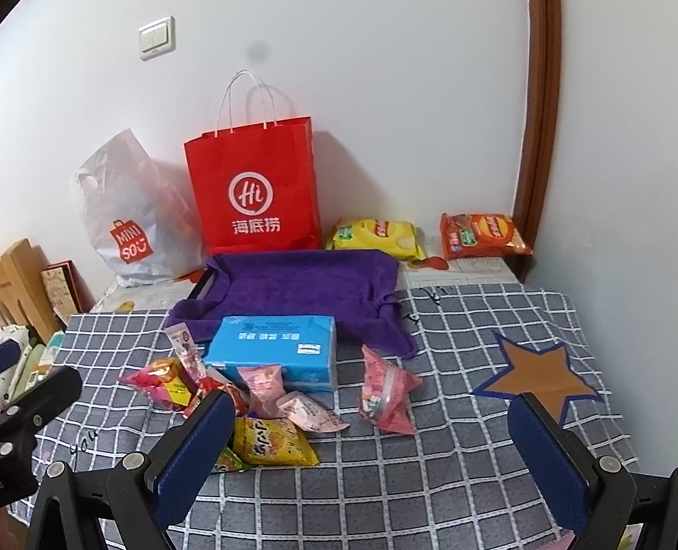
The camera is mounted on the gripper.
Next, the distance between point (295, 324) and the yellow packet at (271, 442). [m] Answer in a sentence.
The vector from point (295, 324) to the yellow packet at (271, 442) has a length of 0.153 meters.
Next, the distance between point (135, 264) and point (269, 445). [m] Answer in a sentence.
The vector from point (135, 264) to point (269, 445) has a length of 0.511 meters.
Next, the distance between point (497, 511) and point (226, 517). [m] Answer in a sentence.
The vector from point (497, 511) to point (226, 517) has a length of 0.267 meters.
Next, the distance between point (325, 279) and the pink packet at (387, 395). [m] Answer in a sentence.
The vector from point (325, 279) to the pink packet at (387, 395) has a length of 0.290 meters.
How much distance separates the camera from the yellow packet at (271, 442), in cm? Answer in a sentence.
The yellow packet at (271, 442) has a depth from the camera of 27.7 centimeters.
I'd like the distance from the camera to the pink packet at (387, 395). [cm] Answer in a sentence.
In this image, the depth of the pink packet at (387, 395) is roughly 31.5 centimeters.
